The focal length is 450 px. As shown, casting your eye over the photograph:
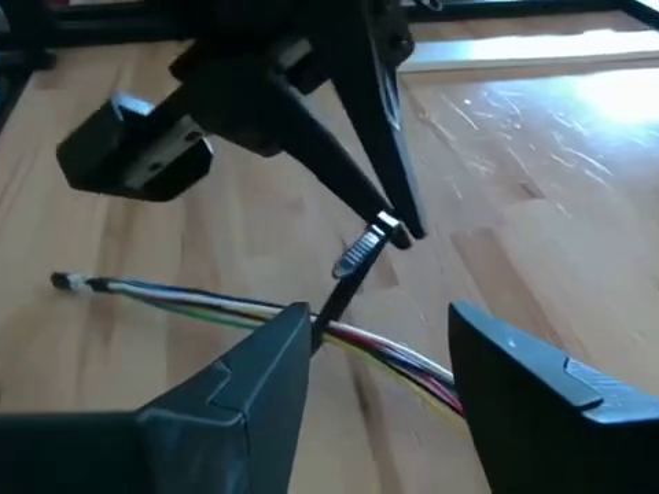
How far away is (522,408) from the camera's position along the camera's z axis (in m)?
0.071

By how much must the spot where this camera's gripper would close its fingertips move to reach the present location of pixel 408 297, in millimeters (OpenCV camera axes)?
(31, 9, 145)

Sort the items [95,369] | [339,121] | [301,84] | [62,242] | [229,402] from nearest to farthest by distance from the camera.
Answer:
[229,402] < [301,84] < [95,369] < [62,242] < [339,121]

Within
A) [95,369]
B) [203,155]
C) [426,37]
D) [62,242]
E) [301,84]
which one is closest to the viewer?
[301,84]

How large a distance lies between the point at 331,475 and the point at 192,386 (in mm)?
145

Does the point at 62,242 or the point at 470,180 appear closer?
the point at 62,242

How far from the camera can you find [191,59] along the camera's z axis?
0.143 metres

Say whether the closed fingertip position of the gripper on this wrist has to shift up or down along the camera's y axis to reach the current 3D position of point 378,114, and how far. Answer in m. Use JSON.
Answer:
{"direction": "up", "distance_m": 0.058}

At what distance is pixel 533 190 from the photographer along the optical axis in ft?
1.050

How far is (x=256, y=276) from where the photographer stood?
26.5 centimetres

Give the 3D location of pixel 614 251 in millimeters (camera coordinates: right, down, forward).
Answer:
(182, 3, 278)

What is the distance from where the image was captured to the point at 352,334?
235 millimetres

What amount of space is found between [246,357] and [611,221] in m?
0.305

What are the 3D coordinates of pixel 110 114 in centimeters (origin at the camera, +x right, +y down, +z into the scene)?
(-7.4, -4.5, 15.3)

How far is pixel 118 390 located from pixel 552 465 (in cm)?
20.6

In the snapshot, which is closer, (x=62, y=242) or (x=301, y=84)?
(x=301, y=84)

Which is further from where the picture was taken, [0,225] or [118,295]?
[0,225]

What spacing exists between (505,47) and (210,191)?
366 millimetres

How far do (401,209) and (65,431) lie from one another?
0.361ft

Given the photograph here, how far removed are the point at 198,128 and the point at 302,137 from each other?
0.043 meters

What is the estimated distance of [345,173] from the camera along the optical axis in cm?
13.6

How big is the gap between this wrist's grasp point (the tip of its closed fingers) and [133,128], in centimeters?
11.1

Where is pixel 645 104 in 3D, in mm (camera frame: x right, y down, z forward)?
(297, -133, 407)

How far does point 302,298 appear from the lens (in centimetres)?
25.3

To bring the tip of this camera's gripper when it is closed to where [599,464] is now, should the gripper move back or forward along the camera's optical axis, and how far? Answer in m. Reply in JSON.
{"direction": "back", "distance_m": 0.055}

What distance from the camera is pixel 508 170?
13.22 inches

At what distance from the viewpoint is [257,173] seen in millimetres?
333
